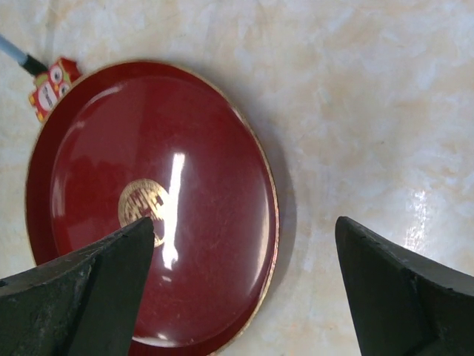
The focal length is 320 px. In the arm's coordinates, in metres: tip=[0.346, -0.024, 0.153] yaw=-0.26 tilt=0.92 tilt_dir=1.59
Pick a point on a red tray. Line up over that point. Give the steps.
Red tray: pixel (149, 151)
Where the gripper would land: (302, 204)
Offset right in the image ≈ -0.157 m
Offset up in the image ≈ 0.049 m
Image right, in the arm's axes = (cos(yaw), sin(yaw)) = (cos(-0.26), sin(-0.26)) = (0.966, -0.257)
Image up, in the arm's axes = (-sin(yaw), cos(yaw)) = (0.257, 0.966)
Move = offset right × image right + offset up × image up = -0.157 × (0.966, -0.257) + 0.049 × (0.257, 0.966) = (-0.139, 0.088) m
New position = tip + move = (0.346, -0.024) + (-0.139, 0.088) = (0.207, 0.064) m
Distance to move = √((-0.139)² + 0.088²) = 0.165 m
Lined up to begin with (within 0.02 m)? 0.165 ≥ 0.02, so no
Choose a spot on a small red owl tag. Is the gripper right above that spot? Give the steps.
Small red owl tag: pixel (52, 81)
Where the gripper would land: (302, 204)
Offset right in the image ≈ -0.273 m
Offset up in the image ≈ 0.129 m
Image right, in the arm's axes = (cos(yaw), sin(yaw)) = (cos(-0.26), sin(-0.26)) = (0.966, -0.257)
Image up, in the arm's axes = (-sin(yaw), cos(yaw)) = (0.257, 0.966)
Move = offset right × image right + offset up × image up = -0.273 × (0.966, -0.257) + 0.129 × (0.257, 0.966) = (-0.231, 0.195) m
New position = tip + move = (0.346, -0.024) + (-0.231, 0.195) = (0.115, 0.171) m
Distance to move = √((-0.231)² + 0.195²) = 0.302 m
Lined up (within 0.02 m)? 0.302 ≥ 0.02, so no
